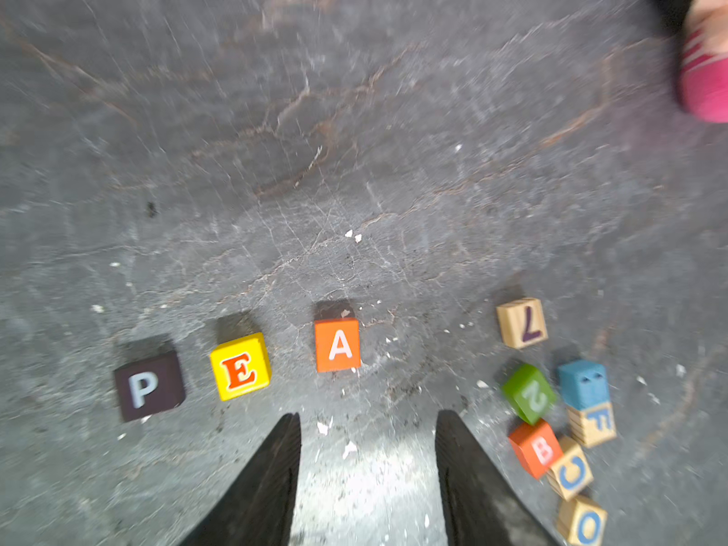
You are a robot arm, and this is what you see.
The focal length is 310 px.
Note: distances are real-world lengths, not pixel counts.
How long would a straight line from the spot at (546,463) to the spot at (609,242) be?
184 mm.
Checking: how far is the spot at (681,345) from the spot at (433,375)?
252 mm.
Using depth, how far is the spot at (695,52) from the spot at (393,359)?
367 mm.
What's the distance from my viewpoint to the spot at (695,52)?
258 mm.
